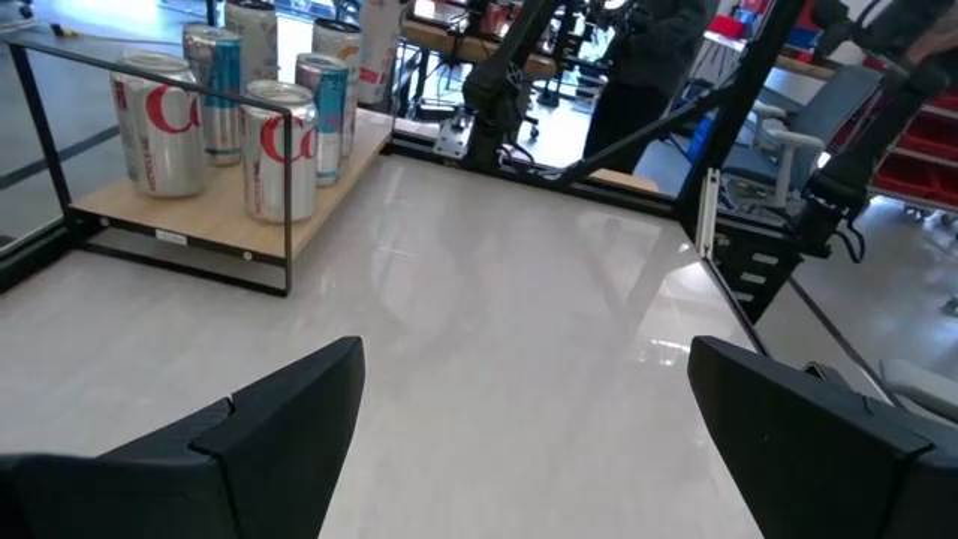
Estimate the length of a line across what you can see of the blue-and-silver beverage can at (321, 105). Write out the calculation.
True size ~ 14.0 cm
Edge pixels: (321, 54), (321, 186)
Size in the image = 186 - 54 = 132 px
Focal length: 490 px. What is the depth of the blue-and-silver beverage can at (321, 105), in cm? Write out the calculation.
Distance = focal length * true size / size in the image = 490 * 14.0 / 132 = 52.0 cm
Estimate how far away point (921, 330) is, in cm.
259.6
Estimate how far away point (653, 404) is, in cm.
47.9
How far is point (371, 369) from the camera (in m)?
0.422
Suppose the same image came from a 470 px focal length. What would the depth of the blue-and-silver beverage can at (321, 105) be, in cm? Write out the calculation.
Distance = focal length * true size / size in the image = 470 * 14.0 / 132 = 49.8 cm
